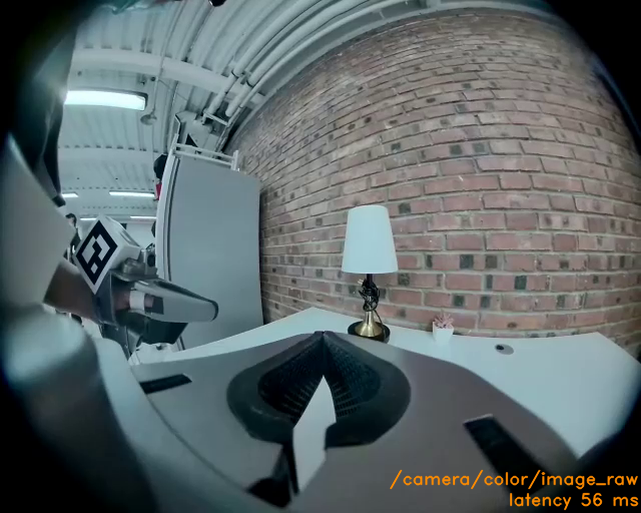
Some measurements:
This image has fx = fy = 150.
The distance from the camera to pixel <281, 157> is 33.6 inches.
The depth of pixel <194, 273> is 24.0 inches.
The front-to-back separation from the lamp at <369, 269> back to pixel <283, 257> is 19.4 inches.
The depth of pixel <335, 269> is 24.9 inches.
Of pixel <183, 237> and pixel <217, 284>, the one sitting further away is pixel <217, 284>.
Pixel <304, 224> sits 28.9 inches from the camera.
